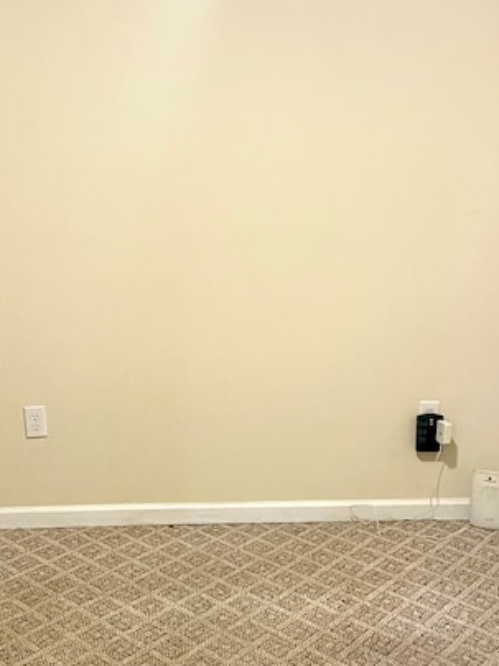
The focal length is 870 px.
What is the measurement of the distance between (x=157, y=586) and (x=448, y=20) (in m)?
2.27

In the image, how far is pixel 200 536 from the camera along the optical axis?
132 inches

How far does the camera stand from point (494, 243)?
3367mm

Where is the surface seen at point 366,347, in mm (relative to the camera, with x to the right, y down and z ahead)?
(459, 58, 3417)

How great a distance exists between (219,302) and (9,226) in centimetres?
83

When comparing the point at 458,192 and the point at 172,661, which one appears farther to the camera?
the point at 458,192

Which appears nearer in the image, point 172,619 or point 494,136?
point 172,619

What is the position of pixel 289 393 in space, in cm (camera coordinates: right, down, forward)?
(16, 24, 343)

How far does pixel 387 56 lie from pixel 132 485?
1893 mm

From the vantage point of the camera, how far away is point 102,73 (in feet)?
10.5

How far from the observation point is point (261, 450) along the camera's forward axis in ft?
11.3

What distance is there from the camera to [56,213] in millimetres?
3275

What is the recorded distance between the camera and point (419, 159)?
3.31 meters

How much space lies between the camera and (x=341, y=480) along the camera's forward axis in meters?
3.49

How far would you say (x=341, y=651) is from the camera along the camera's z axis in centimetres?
252

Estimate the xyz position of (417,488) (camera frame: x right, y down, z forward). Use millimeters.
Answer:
(685, 636, 3503)

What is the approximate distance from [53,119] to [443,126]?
4.70 ft

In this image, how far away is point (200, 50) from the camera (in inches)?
127

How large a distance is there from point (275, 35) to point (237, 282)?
35.3 inches

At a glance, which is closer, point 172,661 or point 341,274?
point 172,661

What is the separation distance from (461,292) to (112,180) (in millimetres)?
1394
